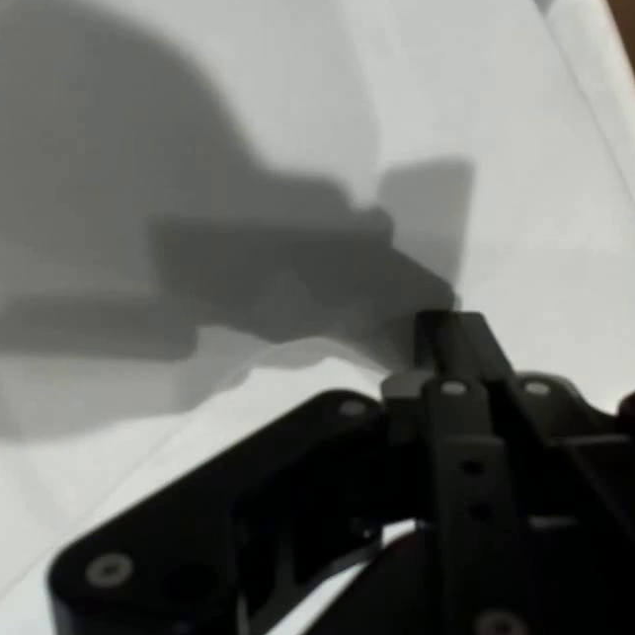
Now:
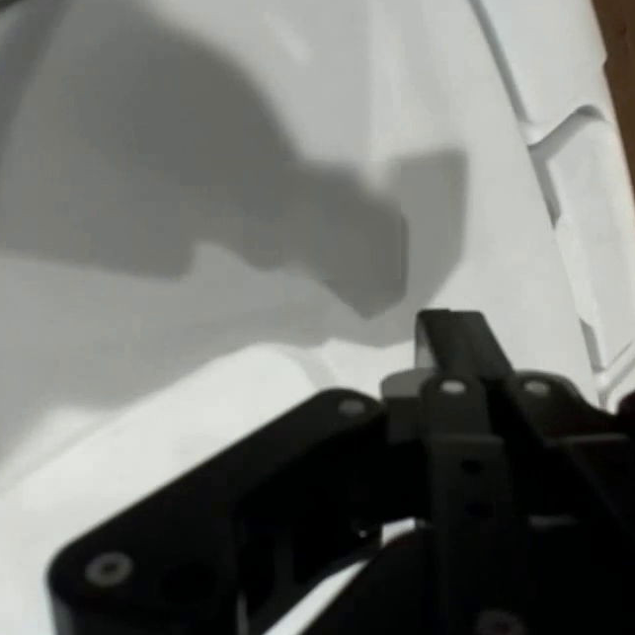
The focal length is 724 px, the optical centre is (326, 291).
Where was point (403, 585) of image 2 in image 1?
on the gripper
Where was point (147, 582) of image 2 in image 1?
on the gripper
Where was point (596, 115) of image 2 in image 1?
out of view
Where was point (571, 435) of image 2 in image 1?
on the gripper
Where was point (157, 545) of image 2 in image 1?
on the gripper
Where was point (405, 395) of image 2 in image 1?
on the gripper
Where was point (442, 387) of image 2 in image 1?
on the gripper
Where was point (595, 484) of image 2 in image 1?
on the gripper
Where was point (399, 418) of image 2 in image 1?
on the gripper
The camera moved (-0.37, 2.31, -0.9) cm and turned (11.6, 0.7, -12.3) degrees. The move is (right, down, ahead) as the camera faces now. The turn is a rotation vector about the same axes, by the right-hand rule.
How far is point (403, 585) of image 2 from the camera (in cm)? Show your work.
Match in image 1: it moves with the camera, so can't triangulate
Depth by eye ~ 8.6 cm
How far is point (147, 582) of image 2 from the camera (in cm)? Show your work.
Match in image 1: it moves with the camera, so can't triangulate
Depth by eye ~ 8.4 cm
